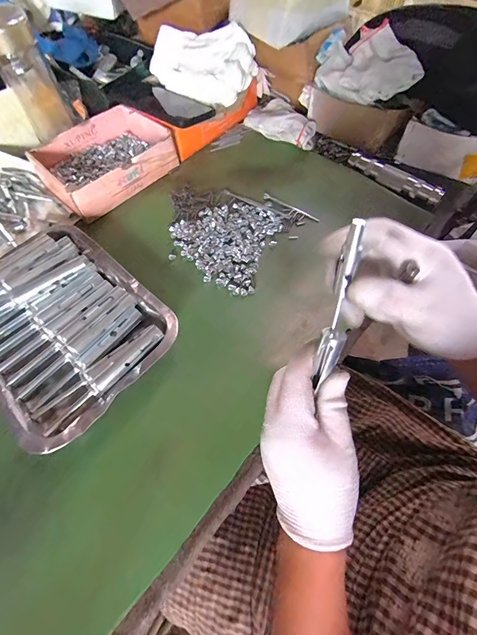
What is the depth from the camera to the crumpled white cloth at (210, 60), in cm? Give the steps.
Opposite edges: (149, 65), (257, 65)
Physical size parallel to the image plane ≈ 17.0 cm
Size in pixels = 257 − 149 = 108 px
Focal length ≈ 320 px
Distance = focal length × physical size / size in pixels = 320 × 17.0 / 108 = 50.4 cm
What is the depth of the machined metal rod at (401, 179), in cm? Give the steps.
Opposite edges: (348, 158), (441, 200)
Physical size parallel to the image plane ≈ 14.5 cm
Size in pixels = √((441 − 348)² + (200 − 158)²) = 102 px
Distance = focal length × physical size / size in pixels = 320 × 14.5 / 102 = 45.5 cm
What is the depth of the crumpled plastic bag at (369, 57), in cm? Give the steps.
Opposite edges: (318, 88), (394, 34)
Physical size parallel to the image plane ≈ 12.9 cm
Size in pixels = √((394 − 318)² + (88 − 34)²) = 93 px
Distance = focal length × physical size / size in pixels = 320 × 12.9 / 93 = 44.4 cm
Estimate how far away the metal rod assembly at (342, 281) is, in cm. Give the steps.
Opposite edges: (358, 218), (318, 391)
Physical size parallel to the image plane ≈ 12.3 cm
Size in pixels = √((358 − 318)² + (391 − 218)²) = 178 px
Distance = focal length × physical size / size in pixels = 320 × 12.3 / 178 = 22.1 cm
